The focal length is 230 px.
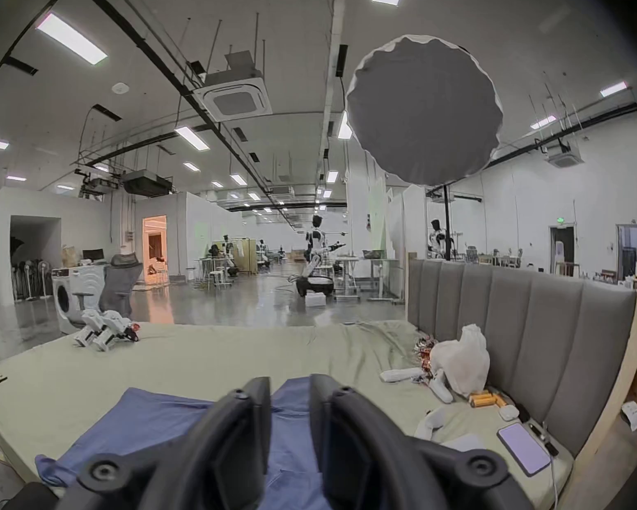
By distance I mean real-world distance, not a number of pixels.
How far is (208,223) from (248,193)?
1.796m

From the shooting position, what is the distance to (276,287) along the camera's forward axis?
5.456 meters

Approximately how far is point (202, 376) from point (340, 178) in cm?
779.6

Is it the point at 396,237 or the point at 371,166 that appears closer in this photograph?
the point at 396,237

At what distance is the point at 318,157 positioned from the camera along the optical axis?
7.874m

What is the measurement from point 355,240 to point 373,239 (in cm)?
157.1

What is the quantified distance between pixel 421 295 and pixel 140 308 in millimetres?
4459

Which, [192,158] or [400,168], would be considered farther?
[192,158]

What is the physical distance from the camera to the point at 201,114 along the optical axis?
3.655 meters

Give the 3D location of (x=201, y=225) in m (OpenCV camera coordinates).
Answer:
(-3.880, -1.067, 7.149)

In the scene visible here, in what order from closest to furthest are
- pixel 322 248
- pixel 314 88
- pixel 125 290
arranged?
pixel 125 290 → pixel 322 248 → pixel 314 88

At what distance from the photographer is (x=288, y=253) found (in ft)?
26.005

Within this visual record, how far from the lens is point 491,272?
0.617 metres

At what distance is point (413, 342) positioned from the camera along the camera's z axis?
91.8cm

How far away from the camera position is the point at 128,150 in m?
4.235

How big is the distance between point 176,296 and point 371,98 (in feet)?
16.856

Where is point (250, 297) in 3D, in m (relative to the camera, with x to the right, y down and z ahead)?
(-1.348, 0.844, 4.477)

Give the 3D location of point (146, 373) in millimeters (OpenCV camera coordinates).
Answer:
(-608, 413, 602)

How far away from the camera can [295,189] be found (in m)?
8.298

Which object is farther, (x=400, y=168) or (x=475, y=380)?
(x=400, y=168)

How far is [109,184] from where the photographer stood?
5.299 metres

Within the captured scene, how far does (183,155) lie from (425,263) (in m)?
8.358

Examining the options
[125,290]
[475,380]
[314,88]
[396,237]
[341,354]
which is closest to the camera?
[475,380]
